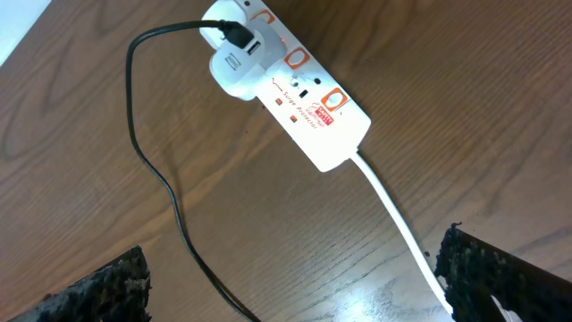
Question: How far off is the black plug at (239, 36) from the fingertips in each gripper direction? Use cm. Answer in a sentence.
Answer: Shift 3.9 cm left, 6.4 cm up and 19.4 cm forward.

